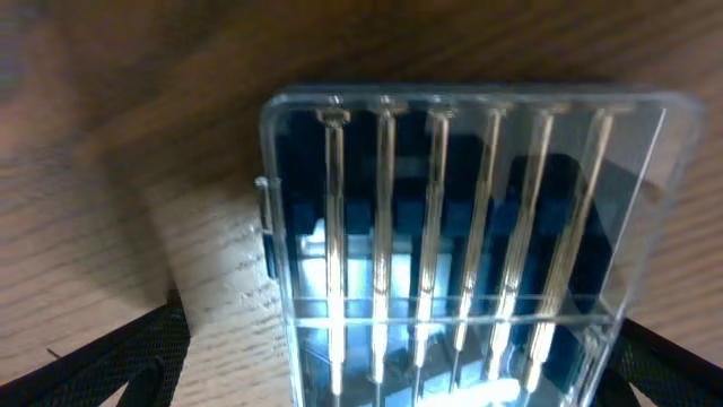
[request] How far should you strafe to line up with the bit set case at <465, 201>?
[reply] right: 0.9 inches
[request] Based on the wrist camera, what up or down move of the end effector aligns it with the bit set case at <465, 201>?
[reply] up: 1.6 inches
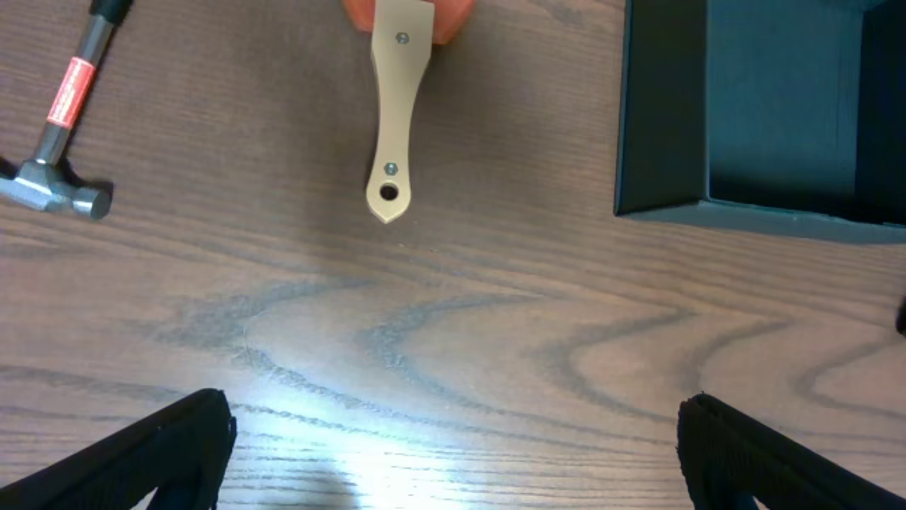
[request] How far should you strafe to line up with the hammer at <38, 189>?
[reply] left: 8.1 inches
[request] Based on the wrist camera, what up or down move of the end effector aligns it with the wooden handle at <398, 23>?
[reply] up: 3.0 inches
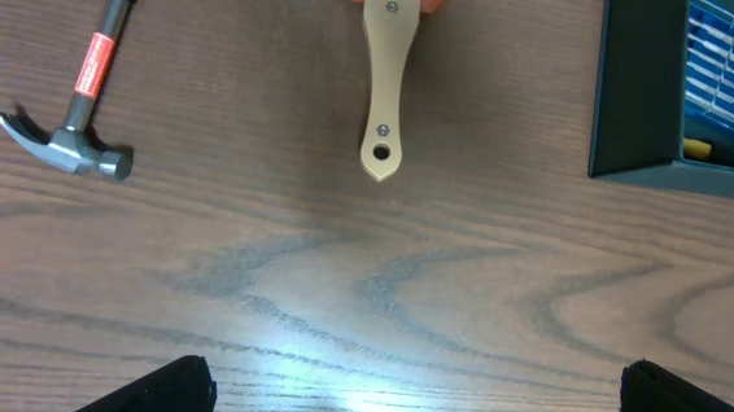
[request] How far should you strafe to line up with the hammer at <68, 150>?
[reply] left: 7.5 inches
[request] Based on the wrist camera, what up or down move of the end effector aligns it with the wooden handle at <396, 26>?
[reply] up: 2.9 inches
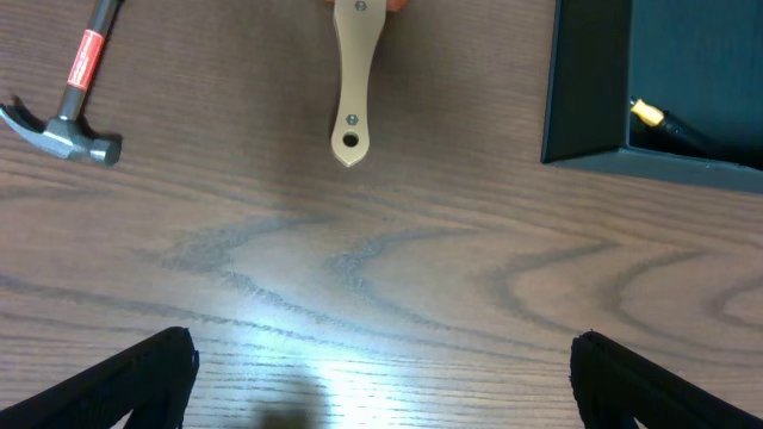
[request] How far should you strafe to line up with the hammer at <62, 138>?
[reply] left: 7.5 inches
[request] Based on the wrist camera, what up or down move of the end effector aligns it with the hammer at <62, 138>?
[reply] up: 0.5 inches
